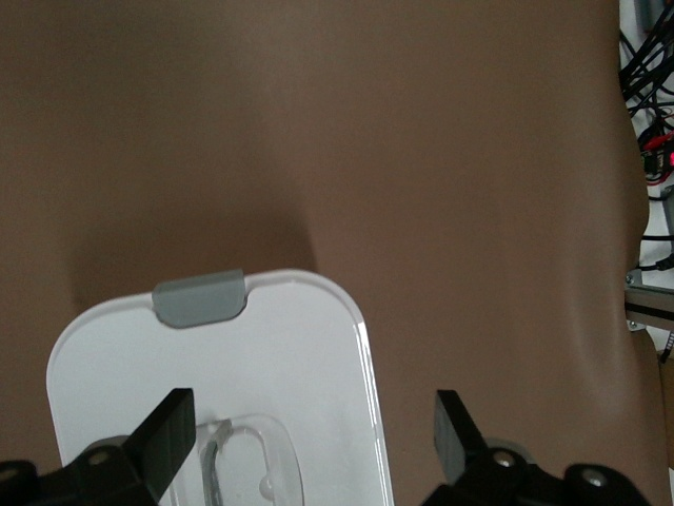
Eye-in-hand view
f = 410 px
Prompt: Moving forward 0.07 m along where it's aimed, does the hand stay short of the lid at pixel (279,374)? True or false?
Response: true

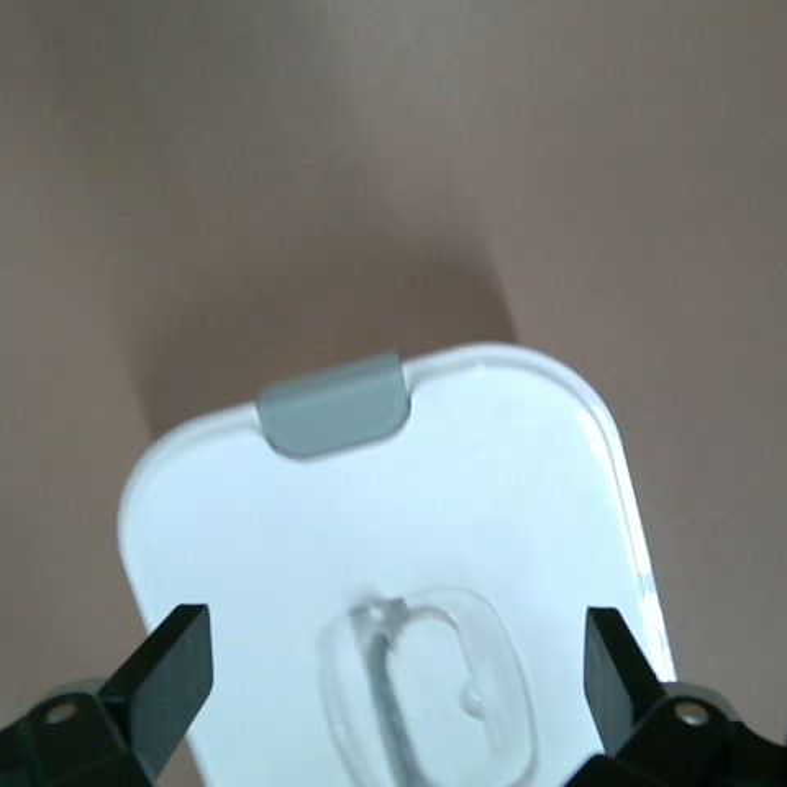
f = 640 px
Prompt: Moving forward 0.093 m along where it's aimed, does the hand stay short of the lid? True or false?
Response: true

